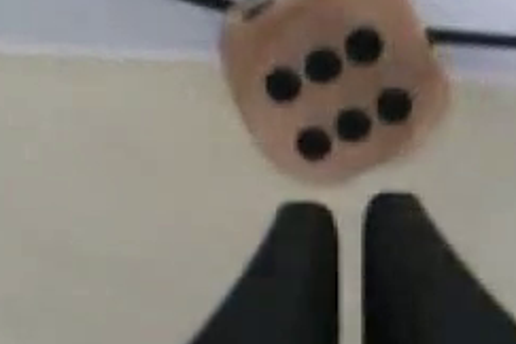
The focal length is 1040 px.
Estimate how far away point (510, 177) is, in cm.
18.8
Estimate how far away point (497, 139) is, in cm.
18.6
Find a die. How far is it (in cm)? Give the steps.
Location: (336, 75)
Edges: (240, 109), (421, 26)
Size in pixels = sqrt((421 - 240)**2 + (109 - 26)**2) = 199 px
Real size ~ 2.9 cm
Depth = focal length * real size / size in pixels = 1040 * 2.9 / 199 = 15.2 cm
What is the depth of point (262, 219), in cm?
19.1
